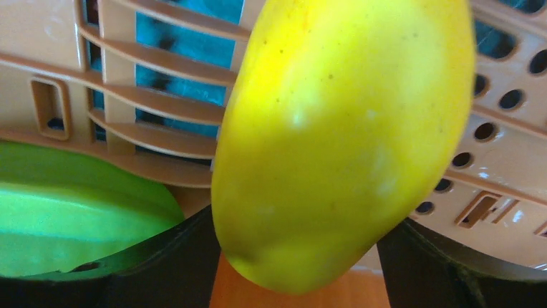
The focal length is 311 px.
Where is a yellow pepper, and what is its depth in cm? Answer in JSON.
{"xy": [336, 136], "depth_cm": 8.5}
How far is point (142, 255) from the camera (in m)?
0.084
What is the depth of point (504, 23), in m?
0.106
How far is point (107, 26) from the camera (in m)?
0.102
